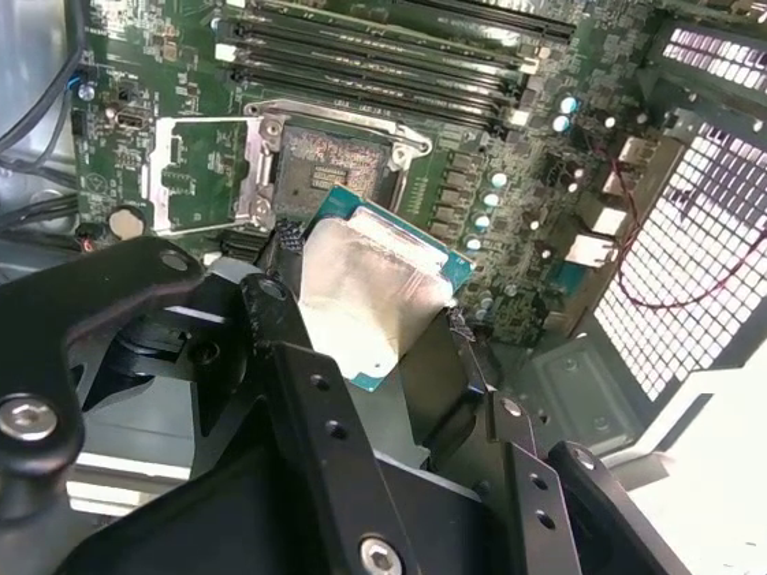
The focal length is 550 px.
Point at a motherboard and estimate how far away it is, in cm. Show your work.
Location: (468, 115)
Opposite edges: (78, 172), (635, 172)
Size in the image = 635 - 78 = 557 px
Real size: about 30.7 cm
Depth = focal length * real size / size in the image = 550 * 30.7 / 557 = 30.3 cm
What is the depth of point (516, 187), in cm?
30.9
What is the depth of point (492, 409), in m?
0.12
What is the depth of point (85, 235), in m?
0.32
